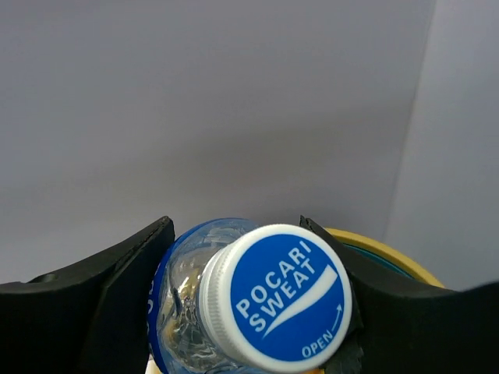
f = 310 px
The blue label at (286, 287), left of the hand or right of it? That's right.
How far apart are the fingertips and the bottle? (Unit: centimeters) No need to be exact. Around 8 cm to the bottle.
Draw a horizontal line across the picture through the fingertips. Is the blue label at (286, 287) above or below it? The blue label at (286, 287) appears below the fingertips in the picture.
